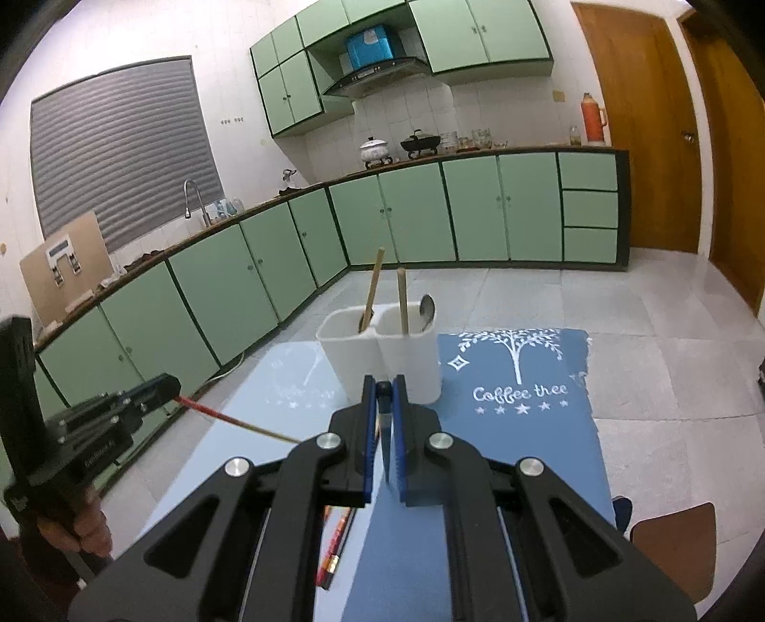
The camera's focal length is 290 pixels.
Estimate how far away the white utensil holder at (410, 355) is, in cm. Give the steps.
Real size: about 6.8 cm
Edges: (382, 356), (437, 351)
Apparent size = sqrt((437 - 382)^2 + (356 - 351)^2) = 55 px
Depth = focal length * real size / apparent size = 290 * 6.8 / 55 = 35.9 cm
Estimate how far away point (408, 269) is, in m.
2.210
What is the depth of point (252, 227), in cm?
157.1
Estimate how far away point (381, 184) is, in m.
1.912
